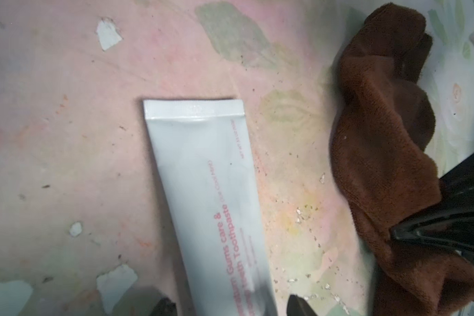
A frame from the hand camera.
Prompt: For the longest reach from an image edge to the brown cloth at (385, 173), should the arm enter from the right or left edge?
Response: Left

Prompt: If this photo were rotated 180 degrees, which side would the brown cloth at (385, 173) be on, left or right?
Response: Left

